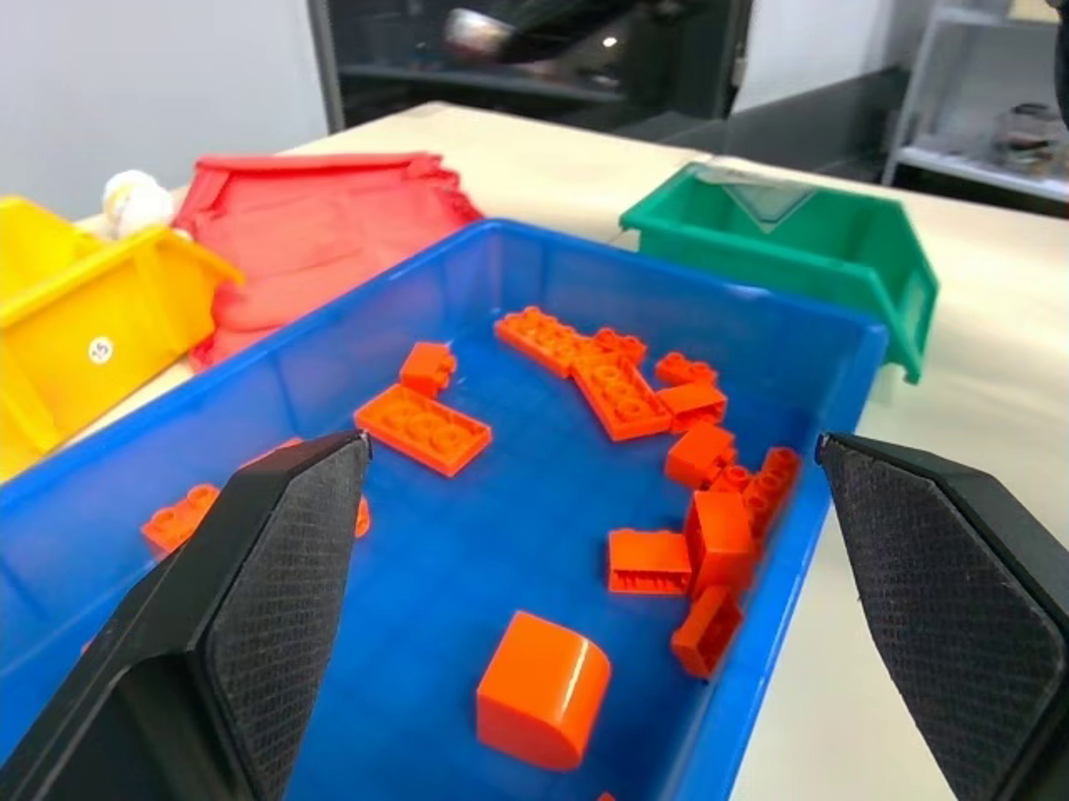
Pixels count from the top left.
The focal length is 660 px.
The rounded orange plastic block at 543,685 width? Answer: 35 mm
